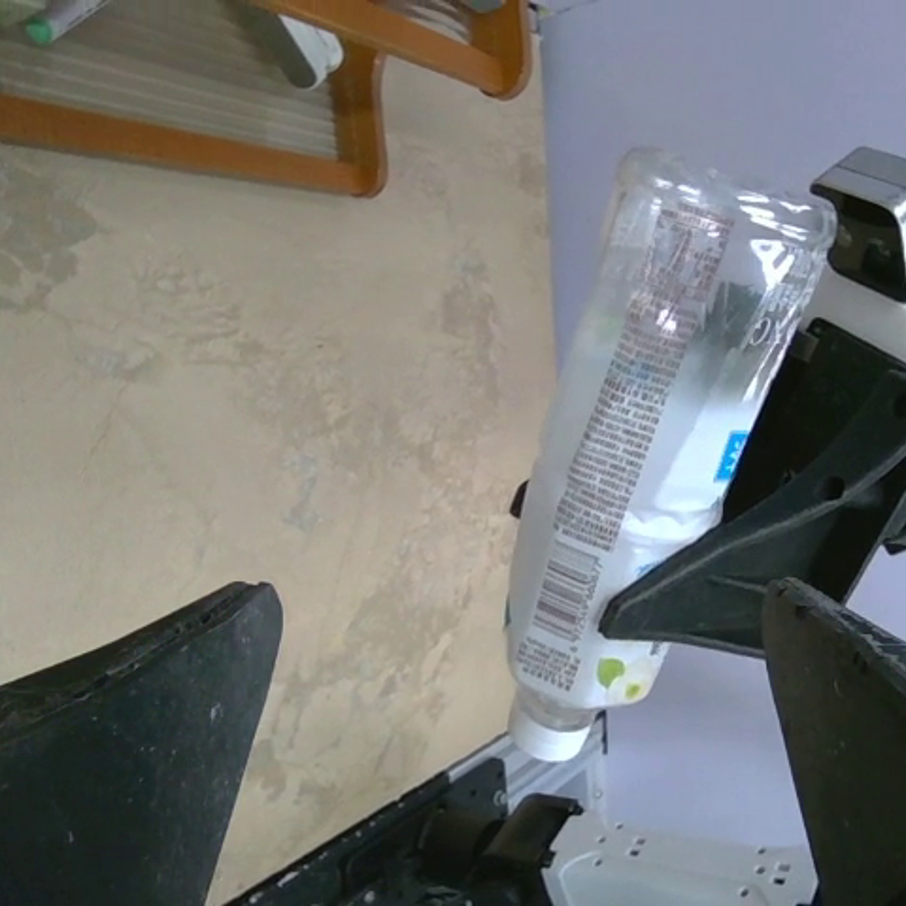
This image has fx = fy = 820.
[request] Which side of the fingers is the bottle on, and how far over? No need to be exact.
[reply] Approximately 0.03 m to the right.
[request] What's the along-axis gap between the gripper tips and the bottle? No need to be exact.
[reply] 0.08 m.
